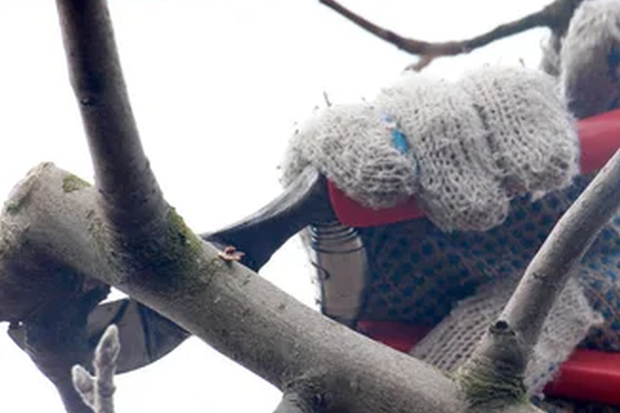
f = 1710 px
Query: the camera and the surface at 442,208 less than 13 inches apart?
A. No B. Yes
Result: A
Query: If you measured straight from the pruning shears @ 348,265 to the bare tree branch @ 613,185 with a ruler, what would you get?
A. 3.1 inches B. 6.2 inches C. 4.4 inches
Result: C
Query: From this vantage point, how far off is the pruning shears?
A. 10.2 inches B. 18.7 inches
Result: B
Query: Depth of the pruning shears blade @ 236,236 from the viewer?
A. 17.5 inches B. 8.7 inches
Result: A
